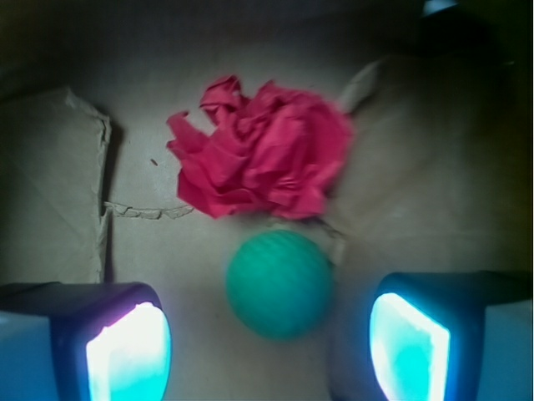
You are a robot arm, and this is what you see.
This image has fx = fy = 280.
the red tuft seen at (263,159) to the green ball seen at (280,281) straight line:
3.9 centimetres
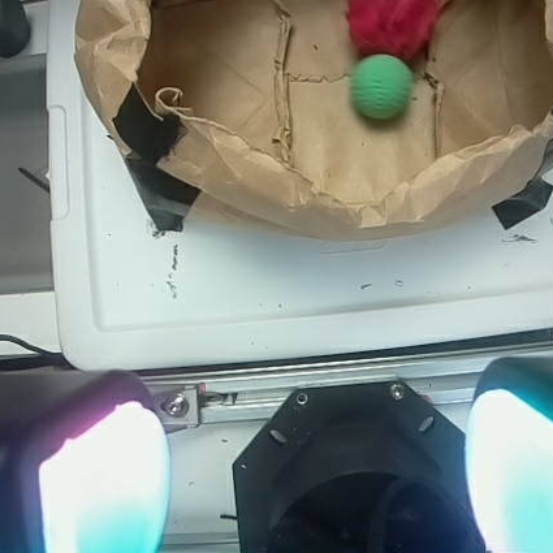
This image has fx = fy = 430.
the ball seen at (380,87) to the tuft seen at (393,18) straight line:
4.3 centimetres
